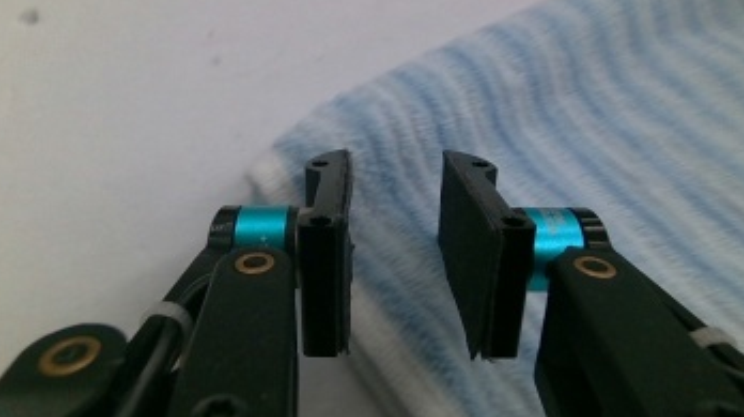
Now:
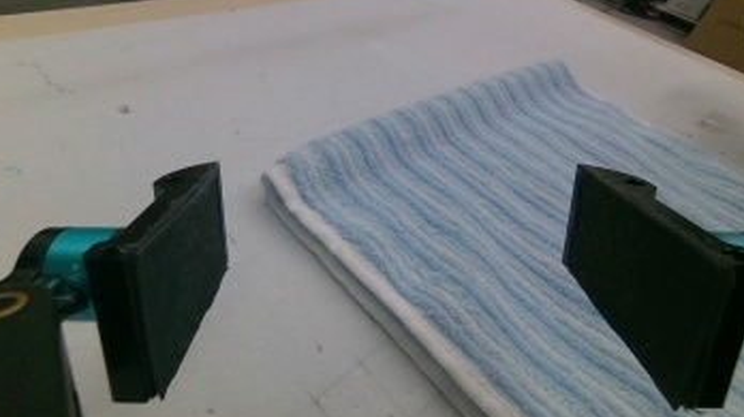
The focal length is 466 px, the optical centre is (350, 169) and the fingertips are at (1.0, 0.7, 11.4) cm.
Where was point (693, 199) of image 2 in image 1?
out of view
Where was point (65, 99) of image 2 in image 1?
out of view
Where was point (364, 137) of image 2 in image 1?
[438, 87]
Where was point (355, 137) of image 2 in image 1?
[422, 88]
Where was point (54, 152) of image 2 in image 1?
out of view
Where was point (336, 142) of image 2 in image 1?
[386, 98]
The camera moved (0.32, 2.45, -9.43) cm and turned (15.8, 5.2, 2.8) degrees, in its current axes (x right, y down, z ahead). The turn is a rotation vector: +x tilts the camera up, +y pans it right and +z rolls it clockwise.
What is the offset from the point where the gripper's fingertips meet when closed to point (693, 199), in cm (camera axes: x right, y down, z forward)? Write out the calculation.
In image 1: out of view, so can't triangulate
Depth by eye ≈ 27.3 cm
Right of the camera ≈ 20.3 cm
Down from the camera ≈ 1.8 cm
Offset = (right, down, depth) - fingertips = (20.3, 1.8, 27.3) - (1.0, 0.7, 11.4) = (19.3, 1.1, 15.9) cm
Between the fingers? no
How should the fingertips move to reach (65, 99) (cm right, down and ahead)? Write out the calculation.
In image 1: out of view, so can't triangulate
Depth by eye ≈ 23.5 cm
Right of the camera ≈ -14.6 cm
Down from the camera ≈ -3.5 cm
Offset = (right, down, depth) - fingertips = (-14.6, -3.5, 23.5) - (1.0, 0.7, 11.4) = (-15.6, -4.2, 12.1) cm
Between the fingers? no
